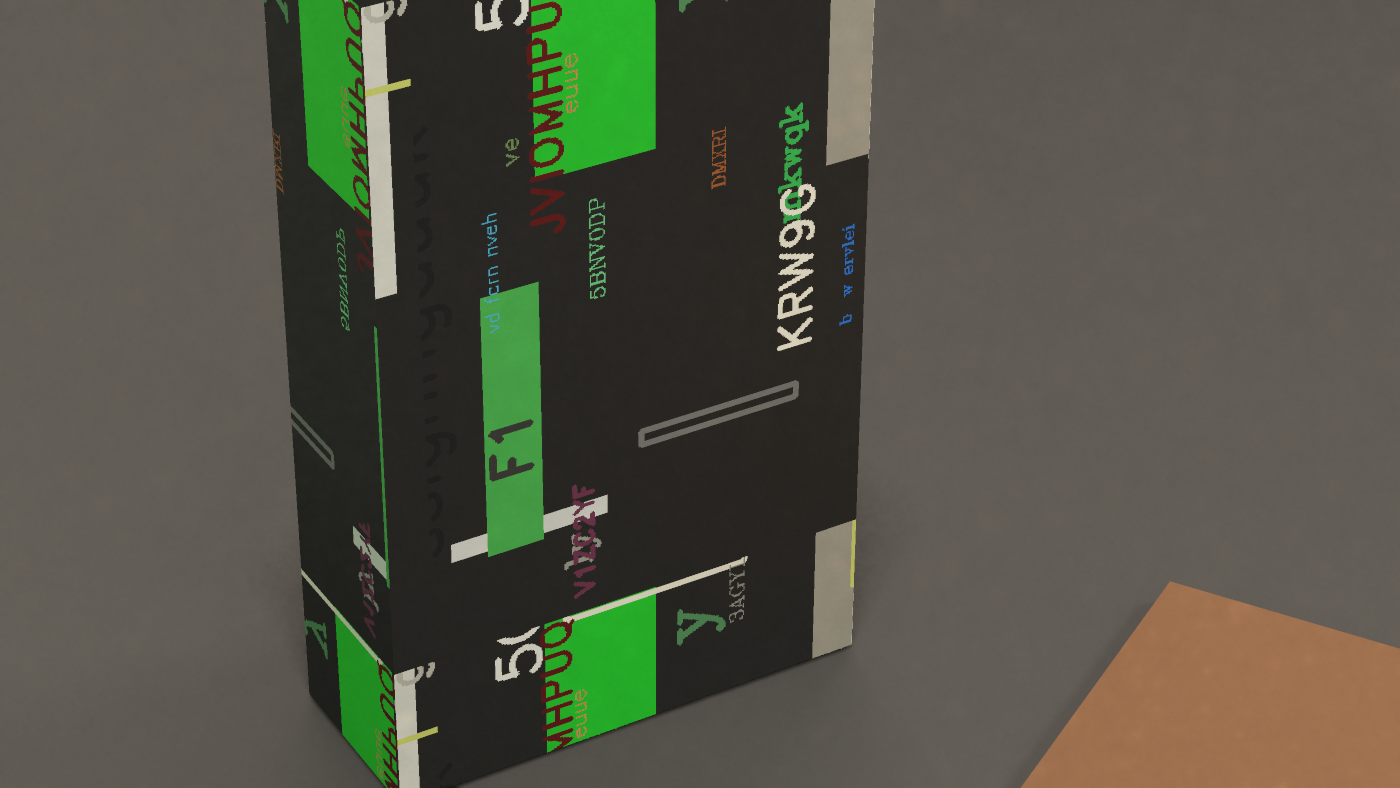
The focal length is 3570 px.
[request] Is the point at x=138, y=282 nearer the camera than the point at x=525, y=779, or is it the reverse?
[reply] point at x=525, y=779
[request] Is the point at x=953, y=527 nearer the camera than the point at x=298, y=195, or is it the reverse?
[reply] point at x=298, y=195
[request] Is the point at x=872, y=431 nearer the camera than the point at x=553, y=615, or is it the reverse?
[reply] point at x=553, y=615
